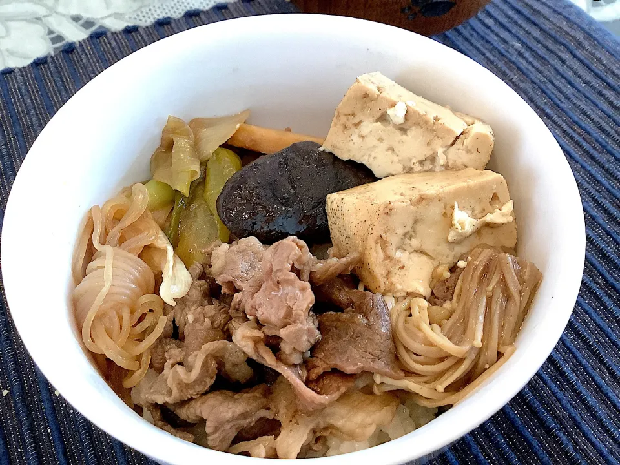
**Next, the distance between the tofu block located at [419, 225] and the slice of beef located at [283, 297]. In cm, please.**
4.9

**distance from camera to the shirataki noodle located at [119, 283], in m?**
0.233

